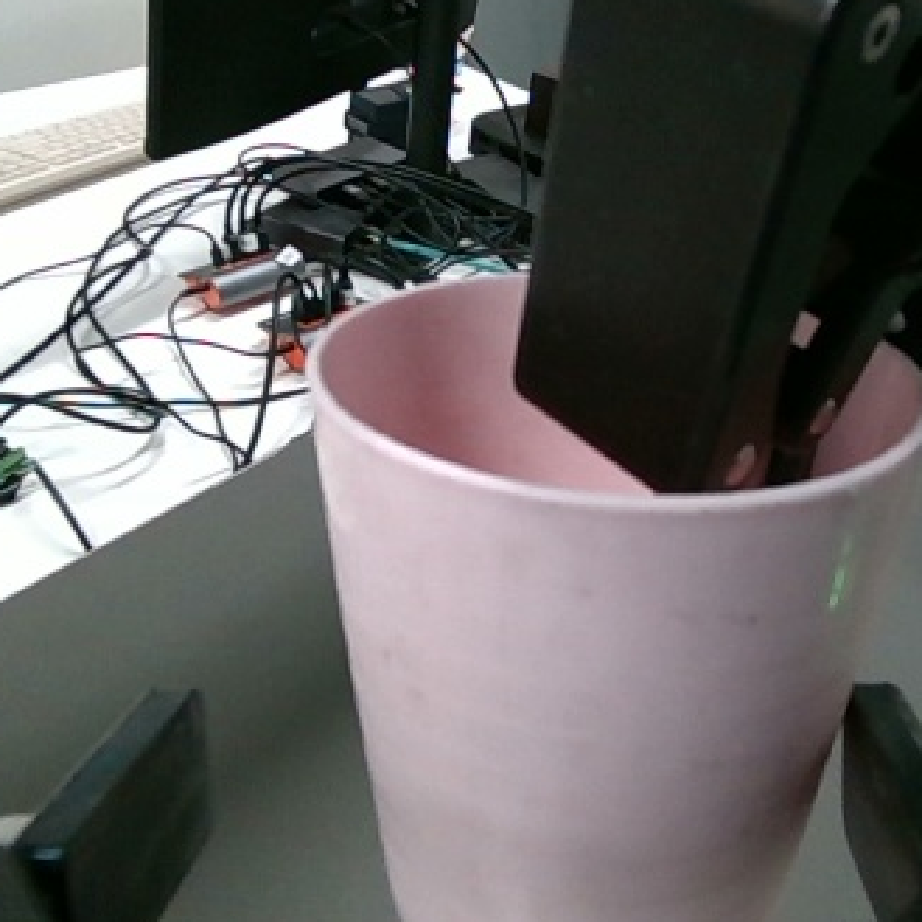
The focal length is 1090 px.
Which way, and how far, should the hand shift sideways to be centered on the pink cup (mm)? right by 11 millimetres
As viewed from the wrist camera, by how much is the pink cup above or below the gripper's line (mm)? up by 30 millimetres
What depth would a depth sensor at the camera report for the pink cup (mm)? 120 millimetres
